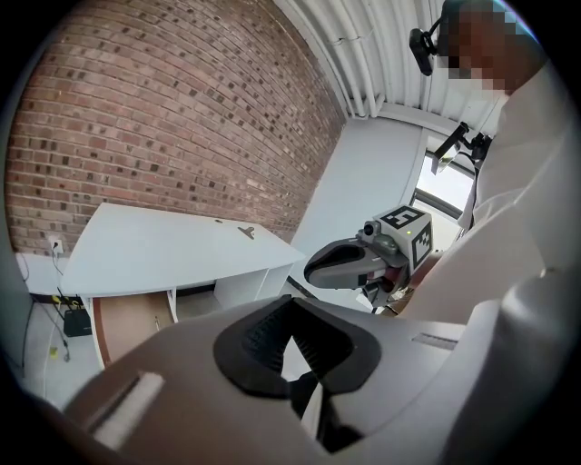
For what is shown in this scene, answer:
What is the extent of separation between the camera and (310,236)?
187.4 centimetres

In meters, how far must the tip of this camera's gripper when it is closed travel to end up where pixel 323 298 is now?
1.834

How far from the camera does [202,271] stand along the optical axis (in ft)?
1.400

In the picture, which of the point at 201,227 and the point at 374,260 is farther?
the point at 201,227

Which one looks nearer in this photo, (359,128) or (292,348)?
(292,348)

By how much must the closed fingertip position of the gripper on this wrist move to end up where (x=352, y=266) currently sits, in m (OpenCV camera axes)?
(0.072, -0.007, 0.054)

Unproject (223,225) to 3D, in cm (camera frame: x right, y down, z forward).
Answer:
(-46.4, -3.5, 90.7)

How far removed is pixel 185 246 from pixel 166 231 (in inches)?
5.80

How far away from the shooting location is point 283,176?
131.3 cm

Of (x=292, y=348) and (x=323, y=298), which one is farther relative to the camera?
(x=323, y=298)

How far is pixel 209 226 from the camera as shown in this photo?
30.73 inches

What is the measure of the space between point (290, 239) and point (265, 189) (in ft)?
3.059

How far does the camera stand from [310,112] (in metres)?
1.133

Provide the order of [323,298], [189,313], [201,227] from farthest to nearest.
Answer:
[323,298], [189,313], [201,227]

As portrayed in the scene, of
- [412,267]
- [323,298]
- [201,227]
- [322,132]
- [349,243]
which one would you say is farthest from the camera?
[323,298]

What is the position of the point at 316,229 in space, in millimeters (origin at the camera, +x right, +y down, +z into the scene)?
(360, -18, 1842)

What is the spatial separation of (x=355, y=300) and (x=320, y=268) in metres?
1.702

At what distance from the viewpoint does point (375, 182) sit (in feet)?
4.833

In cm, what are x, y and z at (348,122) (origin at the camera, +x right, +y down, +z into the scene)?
(87.7, -163.7, 165.4)

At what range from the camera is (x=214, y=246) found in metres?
0.610

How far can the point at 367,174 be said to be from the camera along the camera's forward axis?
1.523 metres

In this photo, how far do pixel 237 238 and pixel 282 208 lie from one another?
2.655ft

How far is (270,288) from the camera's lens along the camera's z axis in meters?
1.166

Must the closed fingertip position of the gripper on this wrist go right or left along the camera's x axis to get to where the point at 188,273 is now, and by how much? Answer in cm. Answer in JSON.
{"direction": "left", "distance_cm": 34.0}

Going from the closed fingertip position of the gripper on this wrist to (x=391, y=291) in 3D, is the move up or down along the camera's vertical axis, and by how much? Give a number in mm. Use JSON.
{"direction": "down", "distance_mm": 36}

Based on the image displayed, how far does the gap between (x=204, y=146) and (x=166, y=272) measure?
75.9 centimetres

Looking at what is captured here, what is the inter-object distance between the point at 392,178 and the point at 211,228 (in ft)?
6.295
